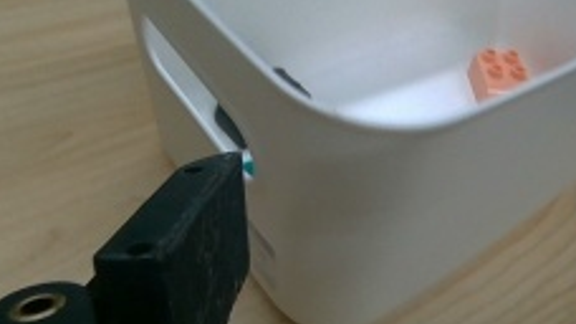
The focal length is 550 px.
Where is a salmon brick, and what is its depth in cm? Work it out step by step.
Position in the image: (501, 74)
Opposite edges: (470, 83), (520, 58)
Size in pixels = sqrt((520 - 470)**2 + (83 - 58)**2) = 56 px
Real size ~ 3.8 cm
Depth = focal length * real size / size in pixels = 550 * 3.8 / 56 = 37.3 cm
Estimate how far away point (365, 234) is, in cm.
17.8
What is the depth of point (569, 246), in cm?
30.9
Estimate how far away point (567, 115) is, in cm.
20.1
